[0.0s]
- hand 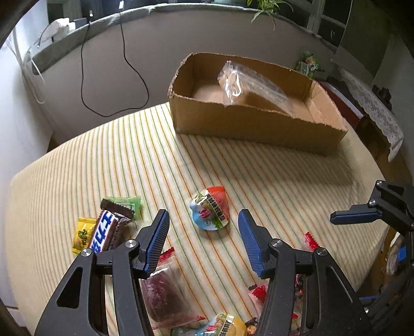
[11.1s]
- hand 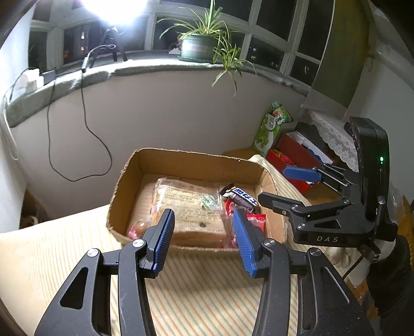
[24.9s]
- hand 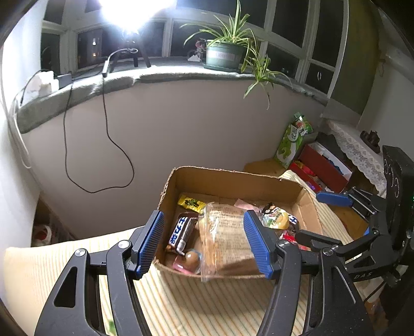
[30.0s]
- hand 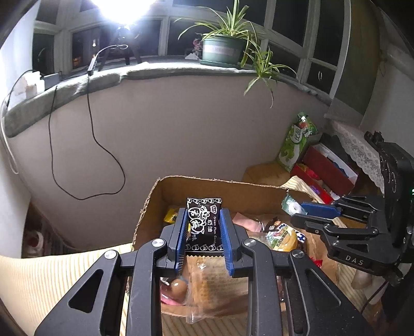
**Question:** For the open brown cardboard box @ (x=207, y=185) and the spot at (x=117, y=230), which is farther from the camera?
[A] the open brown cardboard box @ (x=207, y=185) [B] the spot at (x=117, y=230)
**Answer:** B

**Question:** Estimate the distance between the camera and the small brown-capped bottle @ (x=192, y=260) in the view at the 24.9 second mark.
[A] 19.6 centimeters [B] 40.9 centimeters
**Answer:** A

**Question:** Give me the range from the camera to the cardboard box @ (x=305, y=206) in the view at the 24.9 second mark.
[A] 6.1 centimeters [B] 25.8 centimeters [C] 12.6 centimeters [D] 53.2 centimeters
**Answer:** B

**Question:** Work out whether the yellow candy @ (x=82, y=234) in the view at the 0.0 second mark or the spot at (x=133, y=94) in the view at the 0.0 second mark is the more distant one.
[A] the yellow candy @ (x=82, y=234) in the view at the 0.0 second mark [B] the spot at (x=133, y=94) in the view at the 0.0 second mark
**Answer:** B

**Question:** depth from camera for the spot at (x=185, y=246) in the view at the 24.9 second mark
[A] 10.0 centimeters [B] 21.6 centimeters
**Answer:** B

